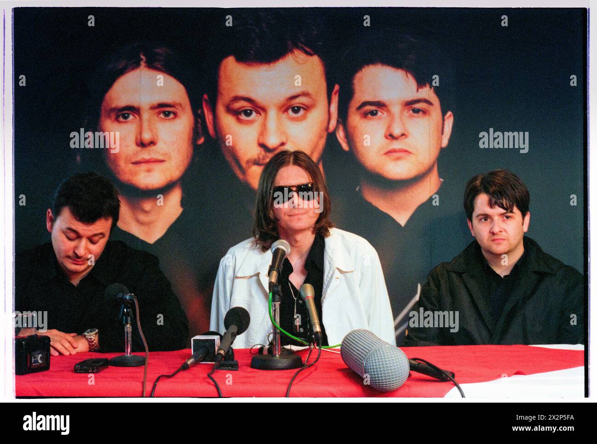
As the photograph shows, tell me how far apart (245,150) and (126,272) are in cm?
131

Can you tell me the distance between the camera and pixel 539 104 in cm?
433

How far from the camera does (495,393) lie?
2.58 m

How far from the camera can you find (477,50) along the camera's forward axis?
4.32 metres

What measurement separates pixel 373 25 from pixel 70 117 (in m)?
2.47

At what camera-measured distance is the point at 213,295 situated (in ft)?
13.6

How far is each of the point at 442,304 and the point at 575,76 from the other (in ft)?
6.82

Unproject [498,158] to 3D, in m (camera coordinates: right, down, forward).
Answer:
(1.57, -0.50, 4.30)

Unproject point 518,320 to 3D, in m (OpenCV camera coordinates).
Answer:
(1.66, 0.74, 4.13)

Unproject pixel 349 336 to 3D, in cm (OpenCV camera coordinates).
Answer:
(26, 57, 274)

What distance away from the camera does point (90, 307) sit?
4.04 metres

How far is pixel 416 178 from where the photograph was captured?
4.32 metres

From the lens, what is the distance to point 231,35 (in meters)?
4.28

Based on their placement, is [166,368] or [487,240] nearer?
[166,368]

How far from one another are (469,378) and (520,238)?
1.90 metres

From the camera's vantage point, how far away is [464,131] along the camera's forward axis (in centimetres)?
432

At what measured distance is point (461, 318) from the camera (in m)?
4.16

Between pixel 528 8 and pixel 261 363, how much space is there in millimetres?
3468

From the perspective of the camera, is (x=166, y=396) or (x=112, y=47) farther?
(x=112, y=47)

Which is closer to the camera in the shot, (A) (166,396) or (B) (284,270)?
(A) (166,396)

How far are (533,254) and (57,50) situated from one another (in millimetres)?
4023
